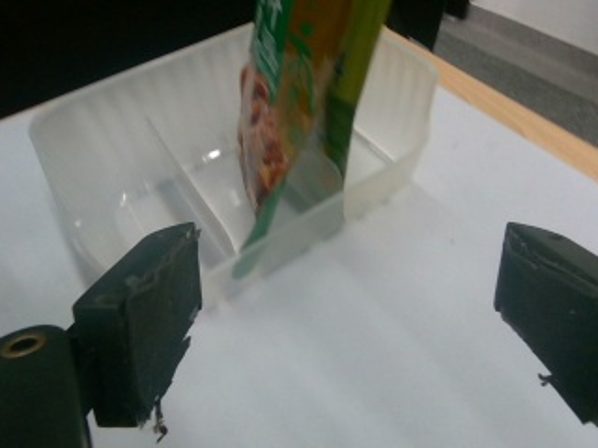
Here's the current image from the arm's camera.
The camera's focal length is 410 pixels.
what is distance of the spot at pixel column 406, row 307 to the camera
Measure in millimetres. 260 mm.
How much distance separates the camera from the spot at pixel column 88, row 103? Measure in millimetres. 272 mm.
Range to the spot at pixel column 428, row 267? Measure in millimetres. 275 mm.
Determine the distance from the spot at pixel column 365, row 232 to the spot at pixel column 428, row 267. Measure in millimetres. 51 mm.
I need to know: is the spot at pixel column 578, row 92 over 600 mm from the camera? True or false? True.
What's the depth of the spot at pixel column 365, row 232 in this frame? Measure in millimetres. 295 mm.
Am I right that the spot at pixel column 376, row 126 is closer to the camera than the spot at pixel column 529, row 378, or not? True or false? False.
